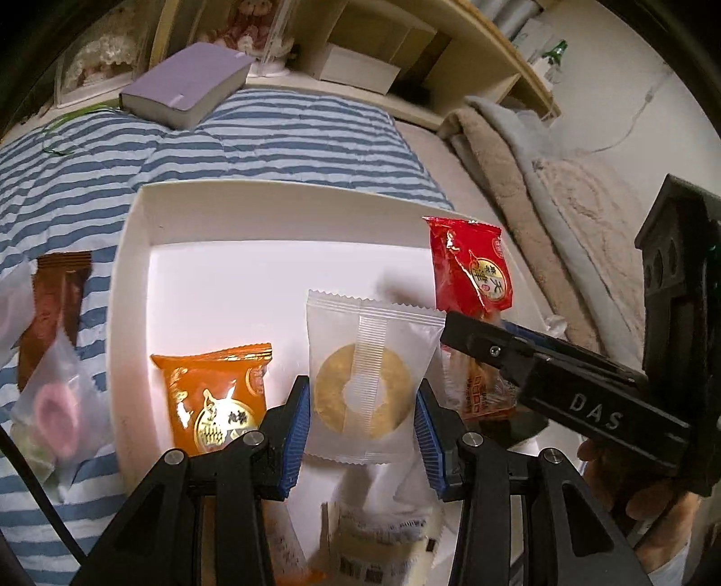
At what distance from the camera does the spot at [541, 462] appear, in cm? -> 6.0 centimeters
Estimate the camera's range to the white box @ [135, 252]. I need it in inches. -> 4.6 inches
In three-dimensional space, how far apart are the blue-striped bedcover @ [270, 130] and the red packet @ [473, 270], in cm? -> 21.2 centimeters
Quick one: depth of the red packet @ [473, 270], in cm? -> 14.9 centimeters
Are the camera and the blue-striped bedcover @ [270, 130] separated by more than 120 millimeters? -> yes
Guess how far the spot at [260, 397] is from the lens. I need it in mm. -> 126 millimeters
